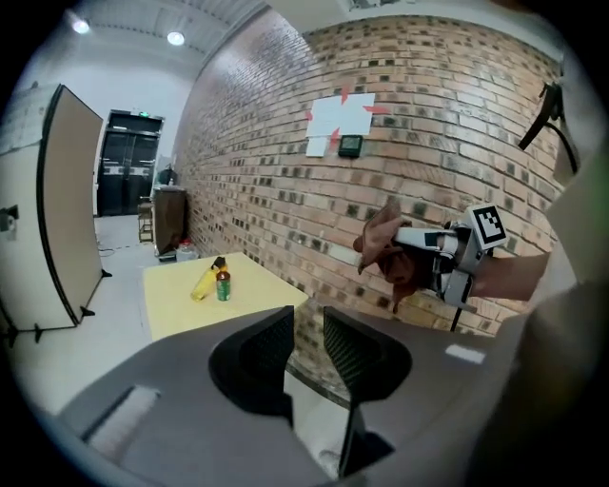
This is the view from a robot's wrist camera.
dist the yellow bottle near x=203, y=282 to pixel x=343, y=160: 28.0 inches
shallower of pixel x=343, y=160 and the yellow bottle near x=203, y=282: The yellow bottle near x=203, y=282
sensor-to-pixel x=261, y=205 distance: 32.0 inches
